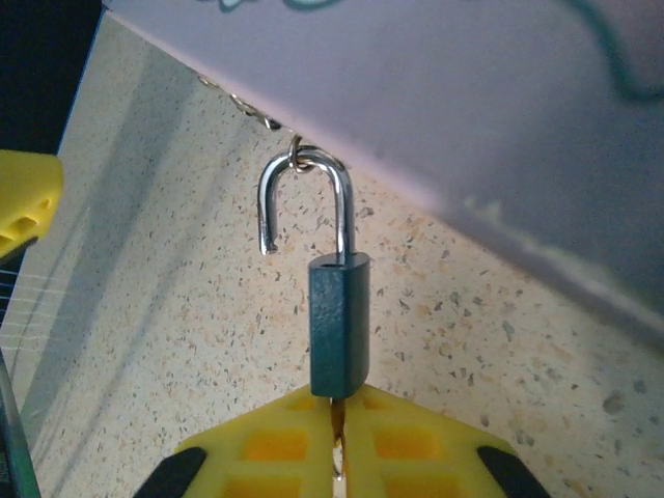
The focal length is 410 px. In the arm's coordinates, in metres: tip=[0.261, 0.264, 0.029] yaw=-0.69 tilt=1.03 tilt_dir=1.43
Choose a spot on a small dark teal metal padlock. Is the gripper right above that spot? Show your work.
Small dark teal metal padlock: pixel (338, 332)
Spot straight below the gripper: (393, 403)
Offset right in the image ≈ 0.015 m (measured parallel to the ground, though from here the point appears left of the landing spot)
Offset up in the image ≈ 0.013 m
Image right, in the arm's axes = (cos(yaw), sin(yaw)) = (cos(-0.69), sin(-0.69)) = (0.771, -0.637)
Image up, in the arm's axes = (-sin(yaw), cos(yaw)) = (0.637, 0.771)
Move = offset right × image right + offset up × image up = 0.015 × (0.771, -0.637) + 0.013 × (0.637, 0.771) = (0.020, 0.000) m
Target = tip + move = (0.261, 0.264) + (0.020, 0.000) = (0.281, 0.264) m
Distance to move = √(0.020² + 0.000²) = 0.02000 m
Lined up (within 0.02 m)? 0.02000 ≥ 0.02, so no
